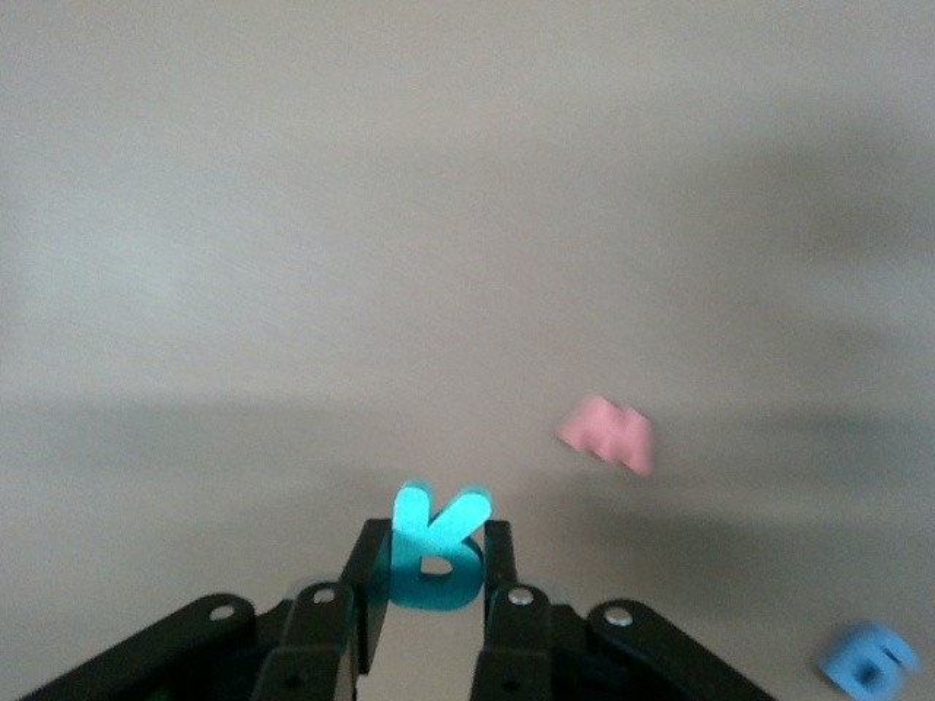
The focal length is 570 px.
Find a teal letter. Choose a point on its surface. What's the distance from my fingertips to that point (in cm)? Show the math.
Where the fingertips would meet: pixel (436, 570), depth ≈ 16.4 cm
Teal letter: pixel (436, 554), depth ≈ 15.0 cm
Ahead = object depth - fingertip depth = 15.0 - 16.4 = -1.4 cm
Right of the fingertips ≈ 0.1 cm
Down from the fingertips ≈ -1.0 cm
Straight-line distance = √(ahead² + right² + down²) = √((-1.4)² + 0.1² + (-1.0)²) = 1.7 cm
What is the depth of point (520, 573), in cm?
24.8
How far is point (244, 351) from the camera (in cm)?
25.2
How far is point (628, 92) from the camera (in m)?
0.241
